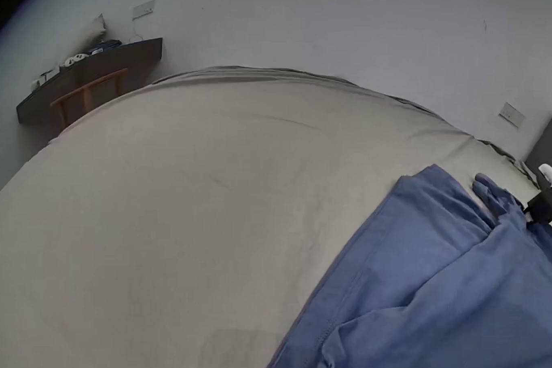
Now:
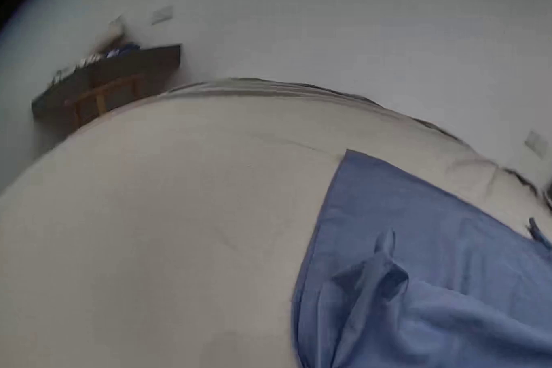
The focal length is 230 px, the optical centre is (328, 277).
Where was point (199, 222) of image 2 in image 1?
[201, 172]
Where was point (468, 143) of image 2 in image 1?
[444, 117]
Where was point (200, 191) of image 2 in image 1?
[200, 154]
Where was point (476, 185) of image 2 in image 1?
[439, 149]
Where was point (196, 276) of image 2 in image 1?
[201, 203]
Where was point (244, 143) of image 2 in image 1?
[232, 120]
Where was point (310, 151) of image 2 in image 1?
[288, 123]
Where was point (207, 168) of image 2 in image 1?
[203, 139]
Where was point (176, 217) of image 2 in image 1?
[183, 171]
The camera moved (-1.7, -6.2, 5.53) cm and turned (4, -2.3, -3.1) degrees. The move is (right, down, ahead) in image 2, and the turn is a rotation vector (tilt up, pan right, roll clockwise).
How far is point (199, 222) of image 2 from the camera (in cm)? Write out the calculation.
Match in image 1: (201, 172)
Lens distortion: too large to triangulate
Depth by eye ~ 17.4 cm
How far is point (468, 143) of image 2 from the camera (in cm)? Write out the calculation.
Match in image 1: (444, 117)
Lens distortion: too large to triangulate
Depth by eye ~ 91.4 cm
